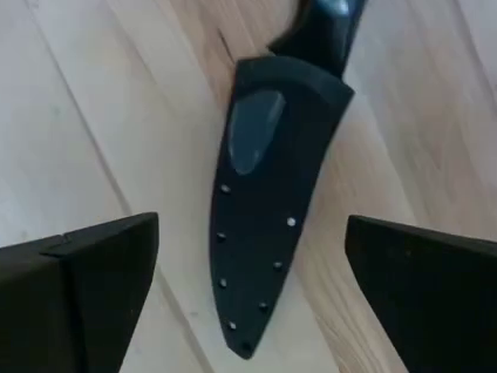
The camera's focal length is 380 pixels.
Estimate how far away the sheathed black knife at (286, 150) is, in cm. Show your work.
Actual span ≈ 3.0 cm
Endpoints: (222, 138), (322, 158)
Span in the image = √((322 - 222)² + (158 - 138)²) = 102 px
Distance = focal length × actual span / span in the image = 380 × 3.0 / 102 = 11.2 cm
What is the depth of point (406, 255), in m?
0.08
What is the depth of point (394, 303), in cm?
8.4
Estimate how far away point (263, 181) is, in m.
0.11
